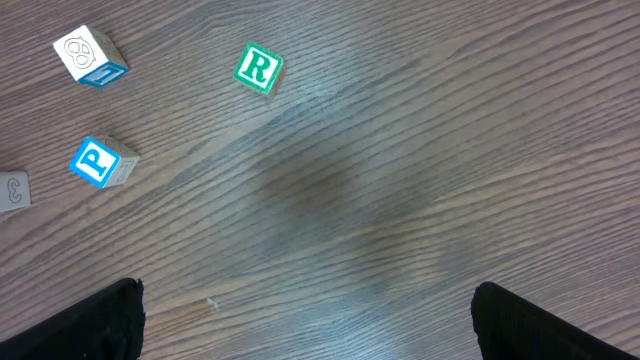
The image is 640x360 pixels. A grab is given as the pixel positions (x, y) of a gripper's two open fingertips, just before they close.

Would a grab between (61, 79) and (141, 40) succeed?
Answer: Yes

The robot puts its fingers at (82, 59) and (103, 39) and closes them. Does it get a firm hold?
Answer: No

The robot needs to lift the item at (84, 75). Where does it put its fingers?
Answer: [[67, 81], [136, 40]]

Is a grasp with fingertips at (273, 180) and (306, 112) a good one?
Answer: No

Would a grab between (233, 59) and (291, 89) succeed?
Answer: Yes

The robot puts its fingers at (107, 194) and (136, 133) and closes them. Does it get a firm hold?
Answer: Yes

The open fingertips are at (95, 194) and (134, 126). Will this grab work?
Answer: Yes

